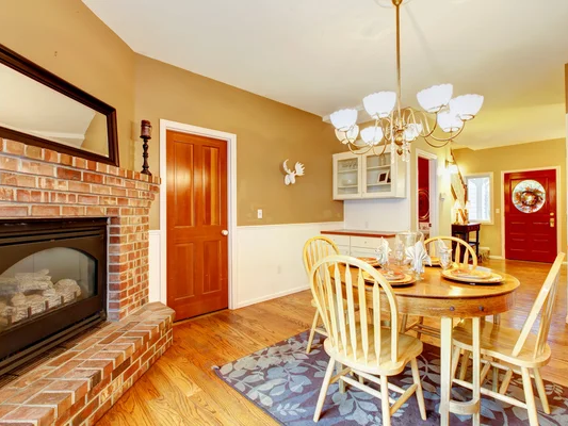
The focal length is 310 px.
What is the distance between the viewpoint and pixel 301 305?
3695 millimetres

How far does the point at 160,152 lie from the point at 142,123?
0.41 m

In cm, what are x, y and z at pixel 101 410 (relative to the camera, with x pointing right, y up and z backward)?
(-99, -107, -171)

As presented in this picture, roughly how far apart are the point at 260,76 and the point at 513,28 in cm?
222

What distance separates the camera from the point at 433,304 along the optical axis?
4.82 feet

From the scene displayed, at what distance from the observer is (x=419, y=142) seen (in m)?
4.31

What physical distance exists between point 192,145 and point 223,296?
1.71m

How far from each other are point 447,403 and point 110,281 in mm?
2263

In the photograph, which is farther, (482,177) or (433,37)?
(482,177)

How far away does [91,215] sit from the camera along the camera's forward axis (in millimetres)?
2004

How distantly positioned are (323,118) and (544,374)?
379 cm

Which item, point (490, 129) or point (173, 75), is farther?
point (490, 129)

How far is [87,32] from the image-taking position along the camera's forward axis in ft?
7.43

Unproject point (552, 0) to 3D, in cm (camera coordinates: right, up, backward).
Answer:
(181, 143, -204)

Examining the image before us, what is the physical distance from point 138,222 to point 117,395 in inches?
48.4

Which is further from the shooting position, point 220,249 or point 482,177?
point 482,177

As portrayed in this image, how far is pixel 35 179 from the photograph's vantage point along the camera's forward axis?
156cm

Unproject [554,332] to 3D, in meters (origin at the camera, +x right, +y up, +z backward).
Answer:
(2.45, -1.09, -2.74)

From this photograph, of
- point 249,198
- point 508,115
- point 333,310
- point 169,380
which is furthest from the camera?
point 508,115

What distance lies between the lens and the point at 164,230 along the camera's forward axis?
3024 millimetres

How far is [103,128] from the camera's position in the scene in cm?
237

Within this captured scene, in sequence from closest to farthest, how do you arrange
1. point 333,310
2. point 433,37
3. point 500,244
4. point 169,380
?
point 333,310 < point 169,380 < point 433,37 < point 500,244

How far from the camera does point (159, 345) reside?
7.72ft
